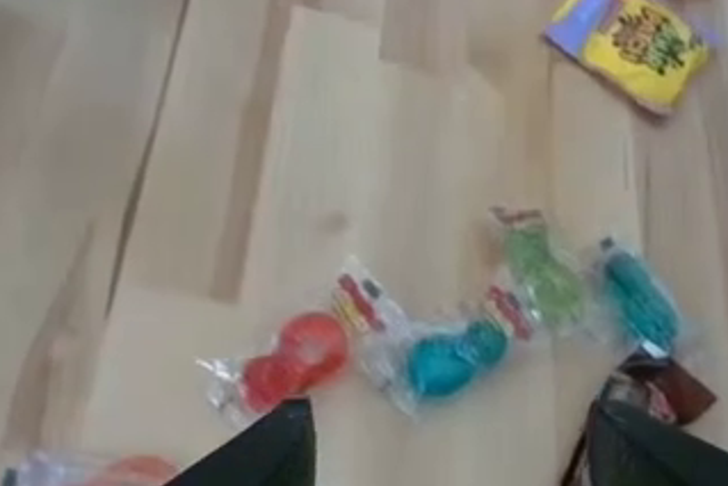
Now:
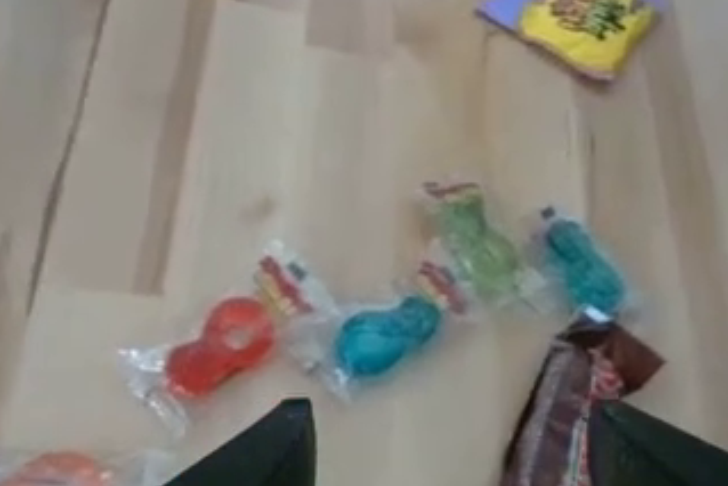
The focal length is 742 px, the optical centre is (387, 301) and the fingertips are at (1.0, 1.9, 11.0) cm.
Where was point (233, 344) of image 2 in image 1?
[308, 358]
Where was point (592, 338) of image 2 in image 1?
[649, 372]
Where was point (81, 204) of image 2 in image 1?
[160, 205]
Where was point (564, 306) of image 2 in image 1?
[622, 338]
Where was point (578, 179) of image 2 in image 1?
[635, 211]
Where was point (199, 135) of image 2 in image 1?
[276, 145]
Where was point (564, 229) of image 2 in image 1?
[623, 261]
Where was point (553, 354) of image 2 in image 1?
[611, 386]
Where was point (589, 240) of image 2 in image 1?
[646, 274]
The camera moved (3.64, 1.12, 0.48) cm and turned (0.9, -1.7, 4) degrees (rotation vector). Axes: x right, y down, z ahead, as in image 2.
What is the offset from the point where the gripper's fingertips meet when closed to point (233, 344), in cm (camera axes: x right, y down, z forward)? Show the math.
Match in image 1: (308, 358)
Lens distortion: small
Corrected for the turn = (308, 358) rotated by (-0.9, 1.7, -4) degrees = (335, 374)
Disparity in x = 335 - 233 = 102 px
Pixels from centre = 335 - 387 = -52 px
Depth = (focal length * move right - pixels from centre * move ahead) / disparity = (742 * 3.64 - (-52) * 0.48) / 102 = (2700.88 - (-24.96)) / 102 = 2725.84 / 102 = 26.7 cm
Right of the camera = (x - centre x) * depth / focal length = (233 - 387) * 26.7 / 742 = -5.5 cm
Down from the camera = (y - centre y) * depth / focal length = (344 - 301) * 26.7 / 742 = 1.5 cm
Offset = (right, down, depth) - fingertips = (-5.5, 1.5, 26.7) - (1.0, 1.9, 11.0) = (-6.5, -0.4, 15.7) cm
If I closed now, would that point be between the fingertips? no
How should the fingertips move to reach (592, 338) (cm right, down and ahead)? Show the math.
Match in image 1: (649, 372)
Lens distortion: small
Corrected for the turn = (649, 372) rotated by (-0.9, 1.7, -4) degrees = (679, 365)
Disparity in x = 679 - 592 = 87 px
Pixels from centre = 679 - 387 = 292 px
Depth = (focal length * move right - pixels from centre * move ahead) / disparity = (742 * 3.64 - 292 * 0.48) / 87 = (2700.88 - 140.16) / 87 = 2560.72 / 87 = 29.4 cm
Right of the camera = (x - centre x) * depth / focal length = (592 - 387) * 29.4 / 742 = 8.1 cm
Down from the camera = (y - centre y) * depth / focal length = (338 - 301) * 29.4 / 742 = 1.5 cm
Offset = (right, down, depth) - fingertips = (8.1, 1.5, 29.4) - (1.0, 1.9, 11.0) = (7.1, -0.4, 18.4) cm
If I closed now, would that point be between the fingertips? no
